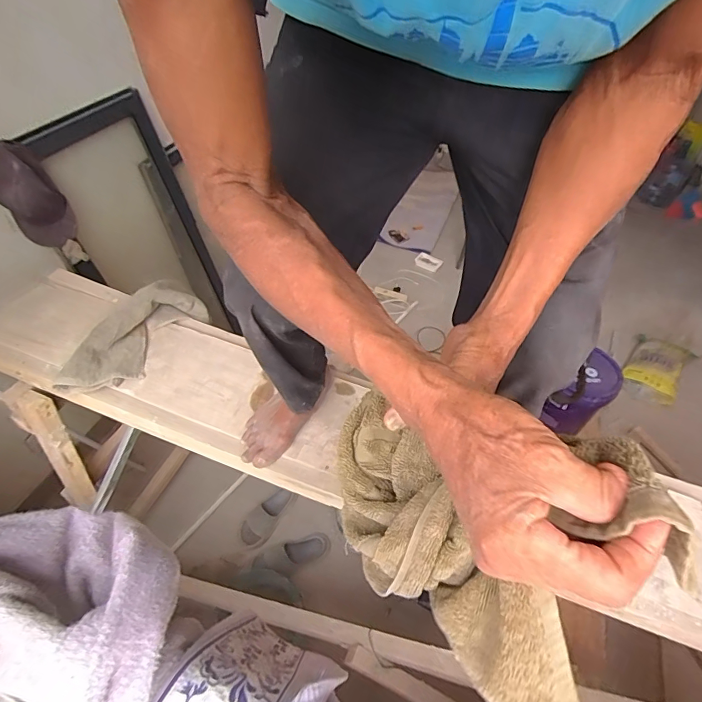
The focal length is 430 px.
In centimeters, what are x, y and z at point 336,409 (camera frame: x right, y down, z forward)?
(-2.8, 11.8, 87.8)

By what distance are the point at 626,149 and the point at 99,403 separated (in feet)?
2.983

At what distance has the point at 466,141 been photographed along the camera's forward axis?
392 millimetres

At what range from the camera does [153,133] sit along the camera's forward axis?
157.4cm

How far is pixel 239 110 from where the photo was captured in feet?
0.822

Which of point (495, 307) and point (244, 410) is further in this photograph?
point (244, 410)

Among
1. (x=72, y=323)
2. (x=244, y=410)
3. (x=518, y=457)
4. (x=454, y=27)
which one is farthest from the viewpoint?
(x=72, y=323)

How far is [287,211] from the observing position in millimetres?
330

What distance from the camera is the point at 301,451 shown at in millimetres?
808

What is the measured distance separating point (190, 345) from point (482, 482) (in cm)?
87.1

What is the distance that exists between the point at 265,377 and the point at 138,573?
1.761ft

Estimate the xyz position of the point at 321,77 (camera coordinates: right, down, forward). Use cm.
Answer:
(-2.7, -25.4, 40.3)

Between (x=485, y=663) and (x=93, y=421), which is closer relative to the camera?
(x=485, y=663)

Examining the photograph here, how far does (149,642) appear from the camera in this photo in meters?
0.355

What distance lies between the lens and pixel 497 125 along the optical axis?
1.252ft

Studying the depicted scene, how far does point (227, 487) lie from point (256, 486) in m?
0.113

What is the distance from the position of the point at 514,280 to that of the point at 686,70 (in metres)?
0.170

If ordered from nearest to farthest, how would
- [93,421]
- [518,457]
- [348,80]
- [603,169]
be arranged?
[518,457] → [603,169] → [348,80] → [93,421]

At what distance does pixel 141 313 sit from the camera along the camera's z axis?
0.958 m

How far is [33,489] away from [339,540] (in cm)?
112.2

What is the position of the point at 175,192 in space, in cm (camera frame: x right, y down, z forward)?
(-71.0, -63.8, 176.2)

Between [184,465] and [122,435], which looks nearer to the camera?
[122,435]

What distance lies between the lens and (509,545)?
19.1 centimetres
